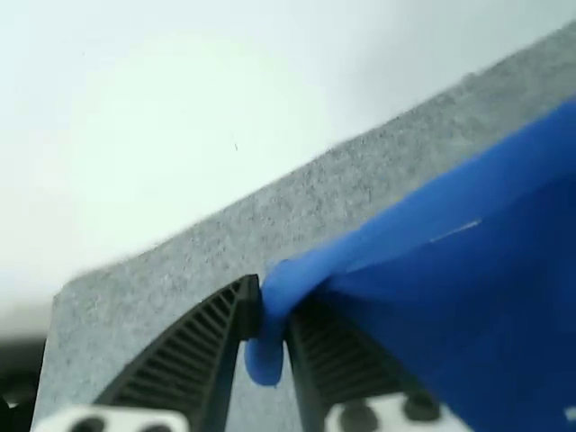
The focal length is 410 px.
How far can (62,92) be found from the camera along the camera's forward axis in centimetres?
26.8

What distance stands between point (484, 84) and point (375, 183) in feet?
0.33

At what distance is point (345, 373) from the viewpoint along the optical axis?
0.09 meters

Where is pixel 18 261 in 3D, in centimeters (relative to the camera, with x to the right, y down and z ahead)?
(-27.5, 4.6, 41.8)

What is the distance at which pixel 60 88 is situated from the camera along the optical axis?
0.27 meters

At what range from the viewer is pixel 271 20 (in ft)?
0.84

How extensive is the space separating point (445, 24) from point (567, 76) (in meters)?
0.08

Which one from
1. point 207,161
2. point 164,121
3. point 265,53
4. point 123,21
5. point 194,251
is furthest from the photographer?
point 194,251

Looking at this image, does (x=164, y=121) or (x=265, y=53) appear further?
(x=164, y=121)

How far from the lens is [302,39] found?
0.27 m

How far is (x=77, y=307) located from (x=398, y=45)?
1.311ft

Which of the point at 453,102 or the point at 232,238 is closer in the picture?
the point at 453,102

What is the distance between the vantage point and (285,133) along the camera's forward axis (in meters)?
0.32

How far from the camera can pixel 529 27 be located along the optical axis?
0.28 meters

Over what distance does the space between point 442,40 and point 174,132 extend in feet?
0.67

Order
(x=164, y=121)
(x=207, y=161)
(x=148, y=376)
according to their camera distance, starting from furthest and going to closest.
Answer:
(x=207, y=161) → (x=164, y=121) → (x=148, y=376)

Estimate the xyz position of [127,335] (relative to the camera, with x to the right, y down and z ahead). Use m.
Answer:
(-0.147, 0.109, 0.377)

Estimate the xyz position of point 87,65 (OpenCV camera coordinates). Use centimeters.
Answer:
(-12.5, -9.5, 25.6)

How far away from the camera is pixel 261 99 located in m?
0.30

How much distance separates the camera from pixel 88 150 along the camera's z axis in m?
0.31

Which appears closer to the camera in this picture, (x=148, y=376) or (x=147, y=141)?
(x=148, y=376)

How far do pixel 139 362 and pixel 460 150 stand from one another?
0.25 metres

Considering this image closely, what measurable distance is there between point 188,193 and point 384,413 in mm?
311
